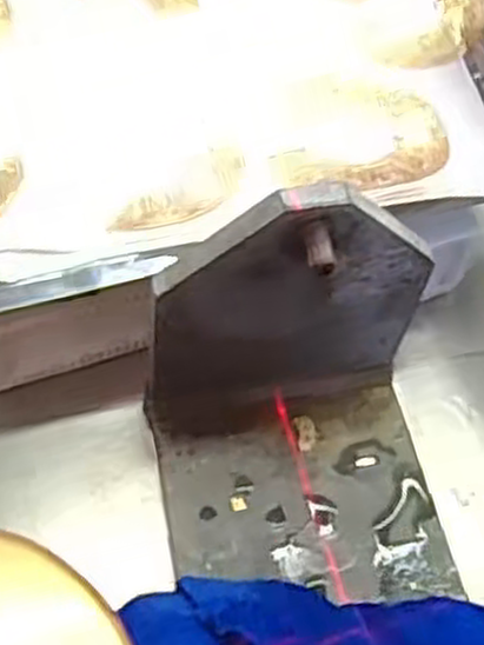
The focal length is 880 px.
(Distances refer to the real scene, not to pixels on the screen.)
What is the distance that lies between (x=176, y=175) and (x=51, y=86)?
7.8 centimetres

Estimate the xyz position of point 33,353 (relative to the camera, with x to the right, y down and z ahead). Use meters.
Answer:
(-0.083, 0.012, 0.349)

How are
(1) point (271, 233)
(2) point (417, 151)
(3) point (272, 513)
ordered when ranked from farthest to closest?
(2) point (417, 151)
(3) point (272, 513)
(1) point (271, 233)

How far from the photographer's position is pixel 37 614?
0.170 m

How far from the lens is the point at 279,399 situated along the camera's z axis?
0.368 meters

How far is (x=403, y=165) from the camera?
374 millimetres

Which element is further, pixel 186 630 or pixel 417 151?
pixel 417 151

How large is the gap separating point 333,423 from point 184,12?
212 mm

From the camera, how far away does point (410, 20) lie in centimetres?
42.5

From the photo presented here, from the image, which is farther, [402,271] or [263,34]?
[263,34]

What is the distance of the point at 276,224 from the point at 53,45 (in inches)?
7.40

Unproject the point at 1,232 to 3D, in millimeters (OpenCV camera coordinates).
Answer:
(-95, -36, 341)

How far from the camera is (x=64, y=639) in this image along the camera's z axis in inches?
6.59

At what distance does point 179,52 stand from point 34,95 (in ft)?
0.246

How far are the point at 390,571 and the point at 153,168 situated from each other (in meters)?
0.180

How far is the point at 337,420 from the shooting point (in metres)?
0.365

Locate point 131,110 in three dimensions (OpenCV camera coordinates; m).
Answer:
(-0.050, -0.096, 0.385)

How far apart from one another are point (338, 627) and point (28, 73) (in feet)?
0.852

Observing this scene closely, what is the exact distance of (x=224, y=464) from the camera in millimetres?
352

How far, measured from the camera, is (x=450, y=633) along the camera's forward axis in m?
0.300

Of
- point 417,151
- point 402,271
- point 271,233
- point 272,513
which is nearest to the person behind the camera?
point 271,233

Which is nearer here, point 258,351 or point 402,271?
point 402,271

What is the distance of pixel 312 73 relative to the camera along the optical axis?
409 mm
